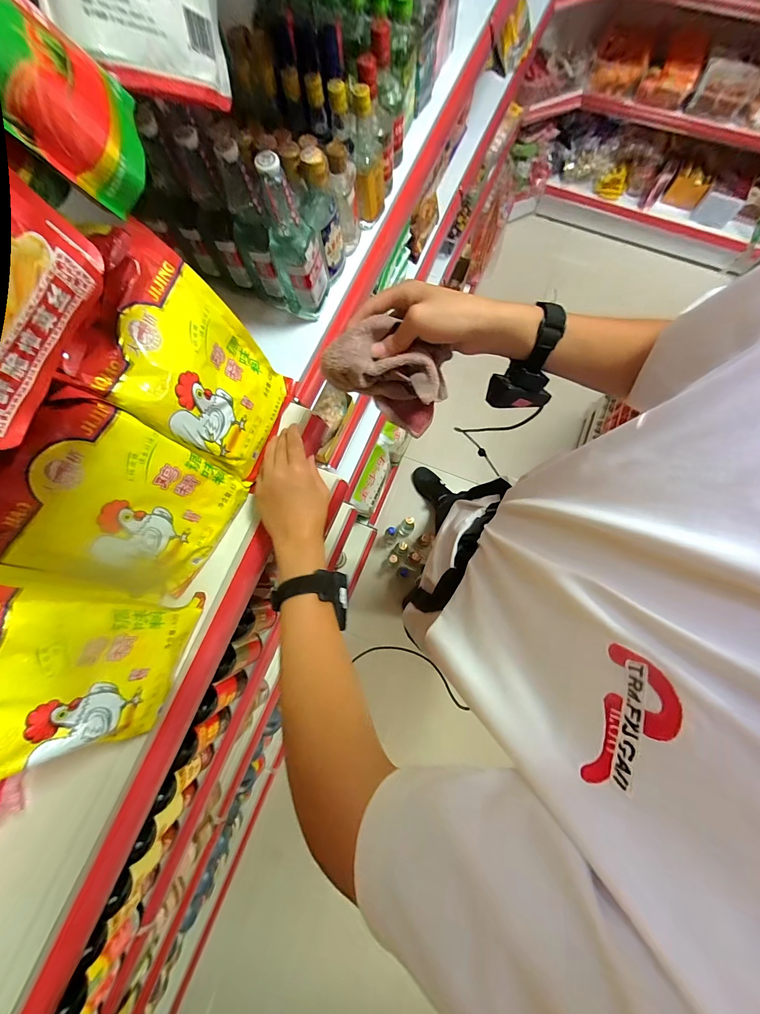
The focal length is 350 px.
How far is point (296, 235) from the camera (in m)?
0.431
